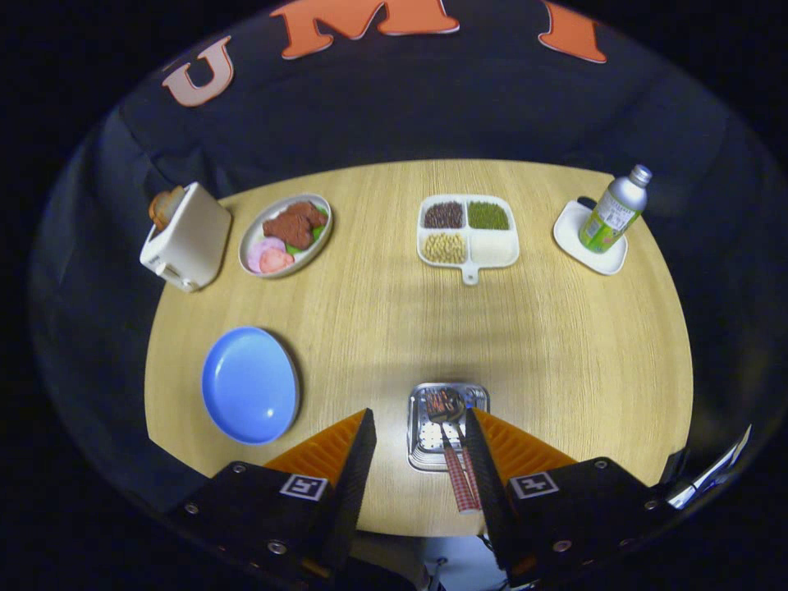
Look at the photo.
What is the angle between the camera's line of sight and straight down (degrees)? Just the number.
27
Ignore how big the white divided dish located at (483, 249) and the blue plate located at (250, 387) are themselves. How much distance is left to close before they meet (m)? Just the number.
0.259
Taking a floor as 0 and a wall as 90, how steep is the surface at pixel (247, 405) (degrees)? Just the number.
6
